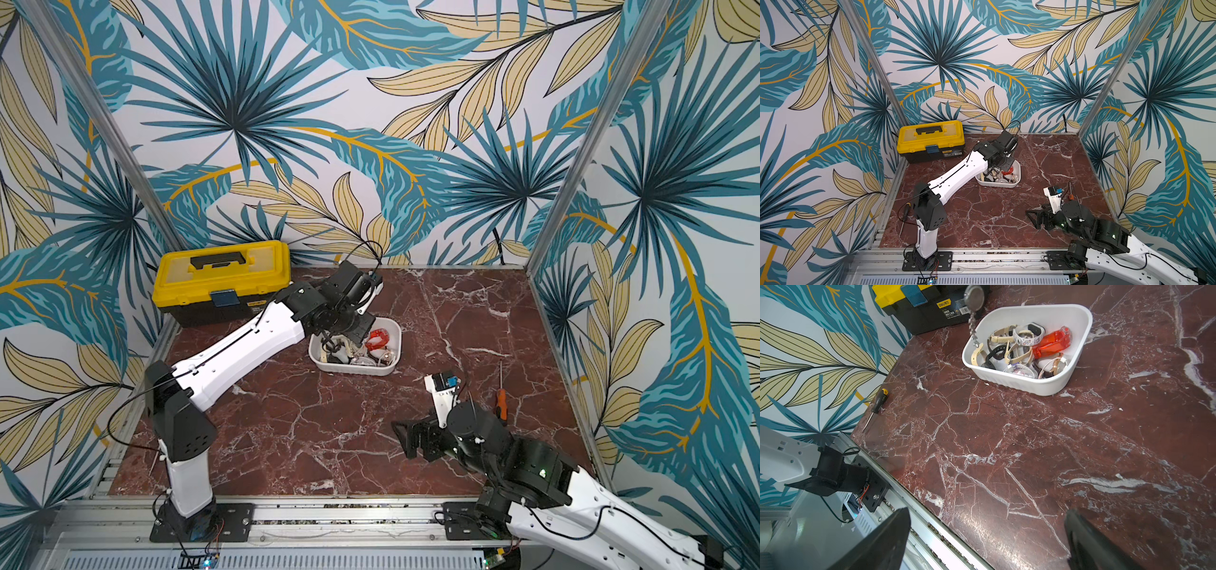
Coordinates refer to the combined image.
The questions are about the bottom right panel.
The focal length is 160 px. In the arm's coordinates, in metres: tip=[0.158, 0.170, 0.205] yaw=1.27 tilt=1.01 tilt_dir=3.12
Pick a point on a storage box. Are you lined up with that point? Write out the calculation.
Storage box: pixel (1031, 383)
Spot straight below the gripper: (1034, 516)
Gap right in the image ≈ 0.031 m
Gap up in the image ≈ 0.193 m
Image right, in the arm's axes = (cos(yaw), sin(yaw)) = (cos(1.27), sin(1.27)) = (0.296, 0.955)
Image up, in the arm's axes = (-sin(yaw), cos(yaw)) = (-0.955, 0.296)
Move = gap right · image right + gap up · image up = 0.031 · (0.296, 0.955) + 0.193 · (-0.955, 0.296) = (-0.175, 0.087) m
Goal = tip + move = (0.158, 0.170) + (-0.175, 0.087) = (-0.017, 0.257) m
Distance to move = √((-0.175)² + 0.087²) = 0.195 m
Lined up (within 0.02 m)? 0.195 ≥ 0.02, so no
